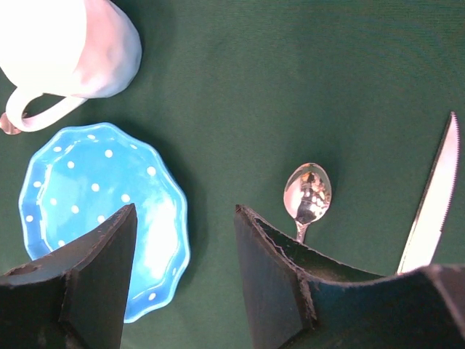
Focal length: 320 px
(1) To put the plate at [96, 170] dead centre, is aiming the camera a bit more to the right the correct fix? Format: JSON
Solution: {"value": "no"}
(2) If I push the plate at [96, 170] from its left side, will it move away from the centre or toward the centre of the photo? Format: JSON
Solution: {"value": "toward the centre"}
